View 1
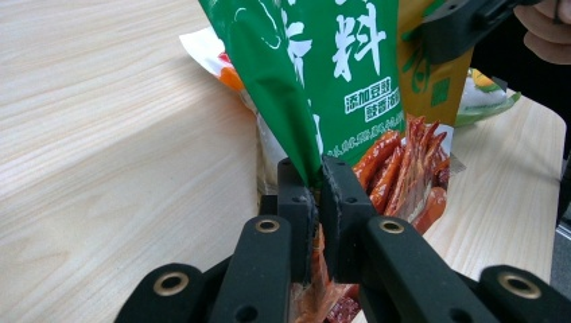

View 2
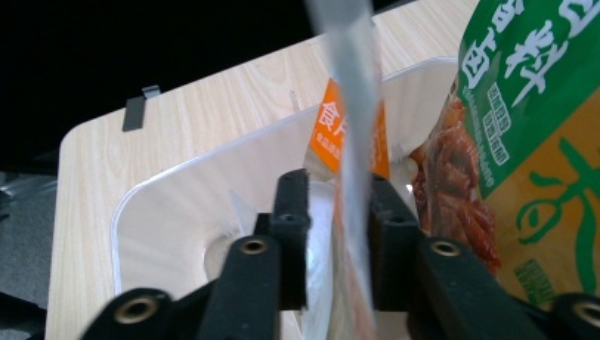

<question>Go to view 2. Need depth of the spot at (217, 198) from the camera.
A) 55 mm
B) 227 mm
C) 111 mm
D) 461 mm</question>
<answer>B) 227 mm</answer>
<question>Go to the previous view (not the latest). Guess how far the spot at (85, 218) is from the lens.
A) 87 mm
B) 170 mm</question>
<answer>B) 170 mm</answer>
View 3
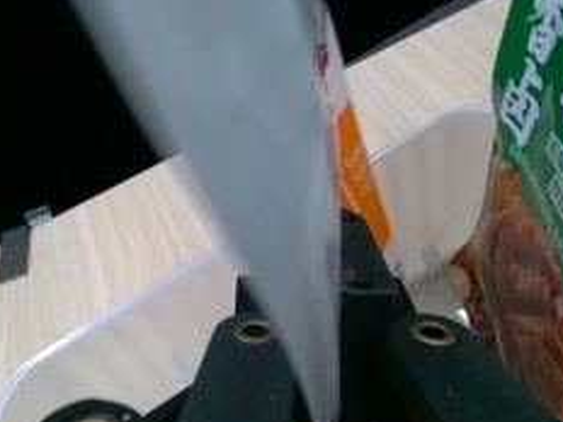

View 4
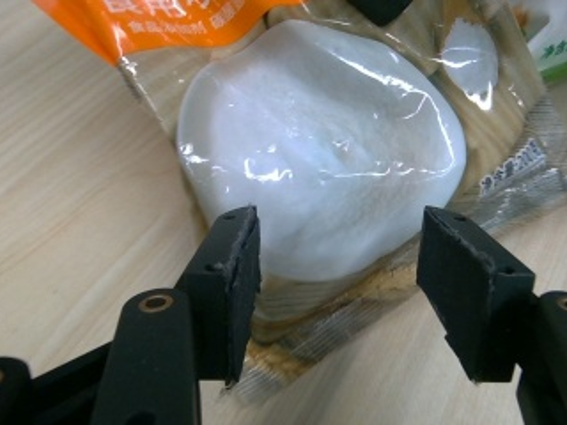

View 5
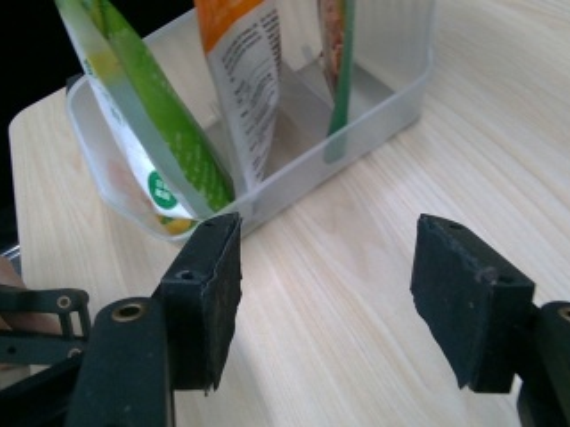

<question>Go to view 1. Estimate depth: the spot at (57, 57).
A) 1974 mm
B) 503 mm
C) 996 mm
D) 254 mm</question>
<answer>D) 254 mm</answer>
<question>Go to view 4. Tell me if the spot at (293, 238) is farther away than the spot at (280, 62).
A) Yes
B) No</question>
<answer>B) No</answer>
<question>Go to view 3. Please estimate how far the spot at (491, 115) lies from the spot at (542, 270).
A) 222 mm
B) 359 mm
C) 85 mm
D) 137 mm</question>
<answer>C) 85 mm</answer>
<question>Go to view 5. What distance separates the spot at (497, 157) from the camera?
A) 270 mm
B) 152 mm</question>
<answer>A) 270 mm</answer>
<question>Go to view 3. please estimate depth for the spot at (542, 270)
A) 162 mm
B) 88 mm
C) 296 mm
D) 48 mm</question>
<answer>A) 162 mm</answer>
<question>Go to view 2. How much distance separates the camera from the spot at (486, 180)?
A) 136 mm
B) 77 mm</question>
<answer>A) 136 mm</answer>
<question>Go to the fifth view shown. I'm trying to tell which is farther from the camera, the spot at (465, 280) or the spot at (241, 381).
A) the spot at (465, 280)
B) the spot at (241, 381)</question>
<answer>B) the spot at (241, 381)</answer>
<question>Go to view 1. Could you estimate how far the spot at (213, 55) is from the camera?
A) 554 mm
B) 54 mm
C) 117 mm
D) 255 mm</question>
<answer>D) 255 mm</answer>
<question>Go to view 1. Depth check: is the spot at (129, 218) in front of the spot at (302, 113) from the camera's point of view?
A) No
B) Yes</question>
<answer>A) No</answer>
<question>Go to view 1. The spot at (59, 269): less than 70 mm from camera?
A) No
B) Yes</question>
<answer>A) No</answer>
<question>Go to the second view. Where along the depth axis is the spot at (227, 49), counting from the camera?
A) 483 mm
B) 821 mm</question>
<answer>B) 821 mm</answer>
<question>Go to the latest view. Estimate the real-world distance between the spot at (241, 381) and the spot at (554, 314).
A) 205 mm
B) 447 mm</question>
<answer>A) 205 mm</answer>
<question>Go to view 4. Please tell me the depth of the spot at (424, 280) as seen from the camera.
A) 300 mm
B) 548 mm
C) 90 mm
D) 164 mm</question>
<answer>C) 90 mm</answer>
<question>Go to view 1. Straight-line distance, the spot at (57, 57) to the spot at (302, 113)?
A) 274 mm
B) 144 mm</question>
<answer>A) 274 mm</answer>
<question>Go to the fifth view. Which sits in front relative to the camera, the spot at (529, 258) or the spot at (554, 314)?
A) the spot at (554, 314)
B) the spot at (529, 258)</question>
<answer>A) the spot at (554, 314)</answer>
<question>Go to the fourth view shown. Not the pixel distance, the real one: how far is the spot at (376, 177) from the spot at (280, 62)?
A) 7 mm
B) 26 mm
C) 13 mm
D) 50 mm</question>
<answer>D) 50 mm</answer>
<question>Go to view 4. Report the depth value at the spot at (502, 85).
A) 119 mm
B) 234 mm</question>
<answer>A) 119 mm</answer>
